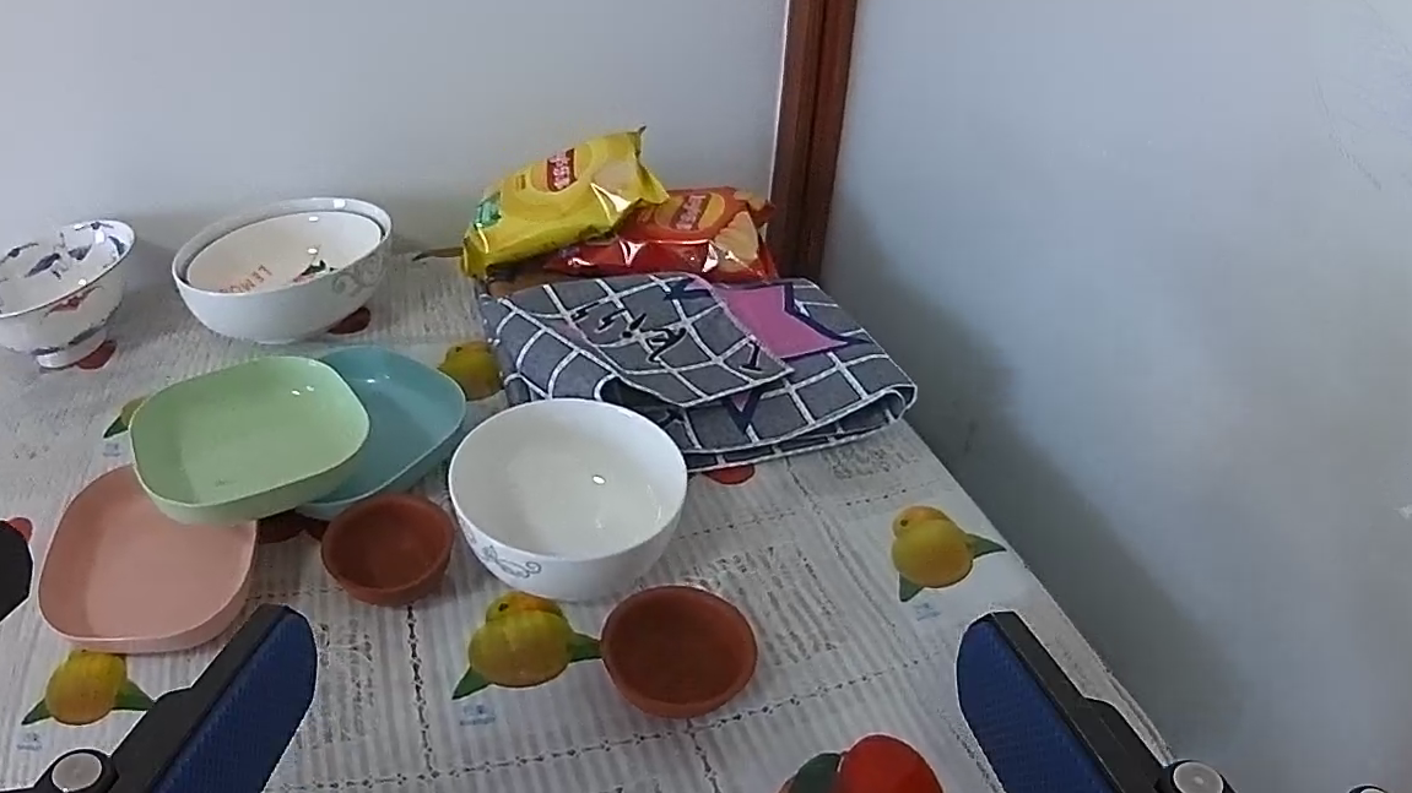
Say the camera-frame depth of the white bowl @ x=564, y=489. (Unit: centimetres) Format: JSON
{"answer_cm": 42.6}

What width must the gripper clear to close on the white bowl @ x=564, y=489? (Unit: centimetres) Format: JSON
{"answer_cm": 11.8}

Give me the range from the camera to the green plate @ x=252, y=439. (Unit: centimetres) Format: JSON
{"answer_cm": 43.3}

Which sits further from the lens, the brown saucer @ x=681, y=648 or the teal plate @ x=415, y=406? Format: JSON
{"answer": "teal plate"}

